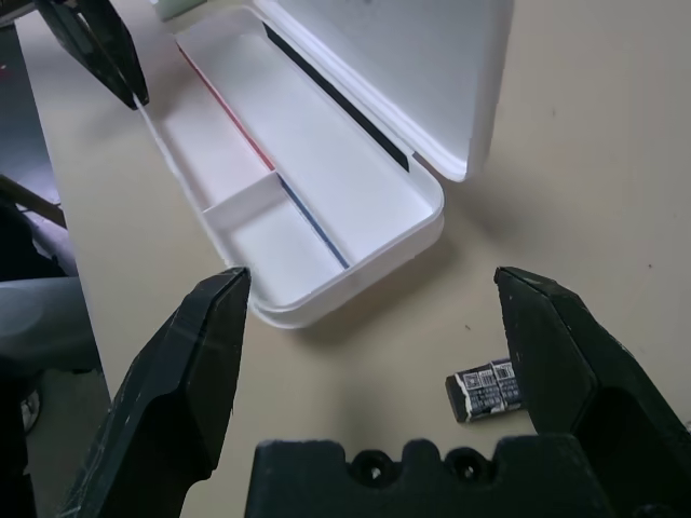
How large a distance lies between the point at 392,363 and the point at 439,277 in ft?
0.136

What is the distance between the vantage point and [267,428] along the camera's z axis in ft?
0.520

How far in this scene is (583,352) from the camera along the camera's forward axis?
8.0 centimetres

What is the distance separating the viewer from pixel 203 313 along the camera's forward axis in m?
0.092

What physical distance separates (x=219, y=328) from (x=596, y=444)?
0.079 meters

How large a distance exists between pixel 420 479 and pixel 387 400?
10.1 centimetres

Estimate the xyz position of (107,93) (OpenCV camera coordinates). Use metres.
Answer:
(-0.164, -0.116, 0.299)

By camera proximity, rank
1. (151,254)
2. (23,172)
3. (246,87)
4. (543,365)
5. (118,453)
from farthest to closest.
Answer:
(23,172) → (246,87) → (151,254) → (543,365) → (118,453)

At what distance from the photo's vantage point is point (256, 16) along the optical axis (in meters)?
0.306

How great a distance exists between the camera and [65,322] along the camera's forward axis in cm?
38.2

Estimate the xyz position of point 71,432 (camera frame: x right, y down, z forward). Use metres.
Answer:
(-0.613, 0.405, 0.967)

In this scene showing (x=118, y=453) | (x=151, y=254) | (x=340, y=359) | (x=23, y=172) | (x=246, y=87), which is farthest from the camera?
(x=23, y=172)

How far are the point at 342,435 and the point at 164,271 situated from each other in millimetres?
117

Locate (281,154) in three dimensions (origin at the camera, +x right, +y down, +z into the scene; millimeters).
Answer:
(-30, -53, 223)

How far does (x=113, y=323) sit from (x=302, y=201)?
105mm

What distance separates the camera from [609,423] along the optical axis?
76 millimetres

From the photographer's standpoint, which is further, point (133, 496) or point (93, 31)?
point (93, 31)

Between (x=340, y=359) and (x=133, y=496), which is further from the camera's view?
(x=340, y=359)

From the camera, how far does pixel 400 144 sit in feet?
0.603

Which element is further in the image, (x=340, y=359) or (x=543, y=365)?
(x=340, y=359)

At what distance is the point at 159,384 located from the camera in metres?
0.075

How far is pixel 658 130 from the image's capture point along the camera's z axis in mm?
190

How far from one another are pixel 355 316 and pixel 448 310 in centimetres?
3.7
